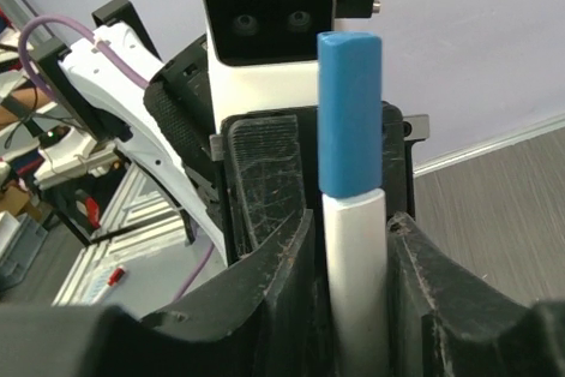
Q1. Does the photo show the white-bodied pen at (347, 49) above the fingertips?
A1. Yes.

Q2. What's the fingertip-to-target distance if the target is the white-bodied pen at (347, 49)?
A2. Approximately 6.4 cm.

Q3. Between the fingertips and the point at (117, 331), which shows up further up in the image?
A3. The fingertips.

